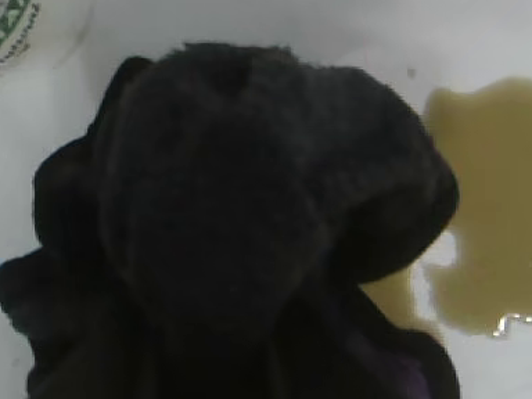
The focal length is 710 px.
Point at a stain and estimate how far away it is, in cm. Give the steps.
Location: (520, 146)
Endpoints: (508, 79), (515, 317)
Span in the image = sqrt((515 - 508)^2 + (317 - 79)^2) = 238 px
True span: about 6.0 cm
Depth = focal length * true span / span in the image = 710 * 6.0 / 238 = 17.9 cm
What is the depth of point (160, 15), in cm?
20.4
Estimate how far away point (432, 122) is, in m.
0.19
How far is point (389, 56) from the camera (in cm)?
18.9
